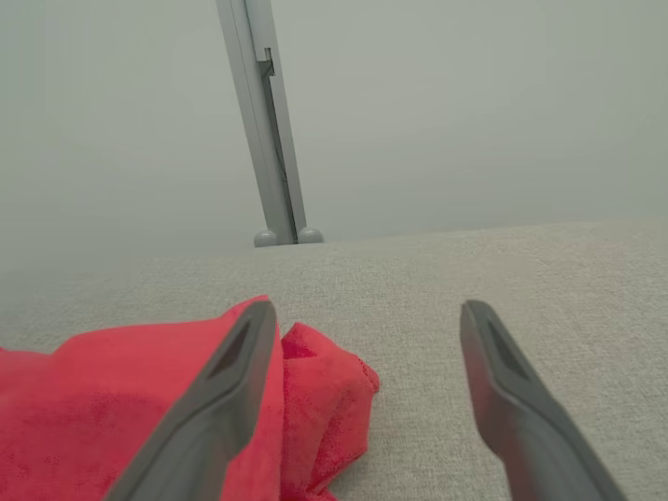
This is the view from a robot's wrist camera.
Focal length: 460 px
Please estimate how far the surface at column 21, row 283 lies from the surface at column 126, row 262. (in cm) Round it. Use a full sentence. The vector from the surface at column 21, row 283 to the surface at column 126, row 262 has a length of 9 centimetres.
How much distance separates the camera from the surface at column 352, row 190, in cm? Round it. Use a full sentence. The estimated depth of the surface at column 352, row 190 from the camera is 72 centimetres.
For the log: distance between the surface at column 352, row 190 and the surface at column 585, row 62, in cm? Round it. Use a full sentence. The segment joining the surface at column 352, row 190 and the surface at column 585, row 62 has a length of 37 centimetres.
Depth estimate for the surface at column 627, row 37, please. (in cm) Round it. Use a full sentence. The distance between the lens and the surface at column 627, row 37 is 60 centimetres.
What's the range from the camera to the surface at column 585, row 62, in cm? Round it. Use a full sentence. From where the picture was taken, the surface at column 585, row 62 is about 61 centimetres away.
Please report the distance between the lens and the surface at column 126, row 262. (in cm) Round it. Use a full sentence. From the lens, the surface at column 126, row 262 is about 42 centimetres away.
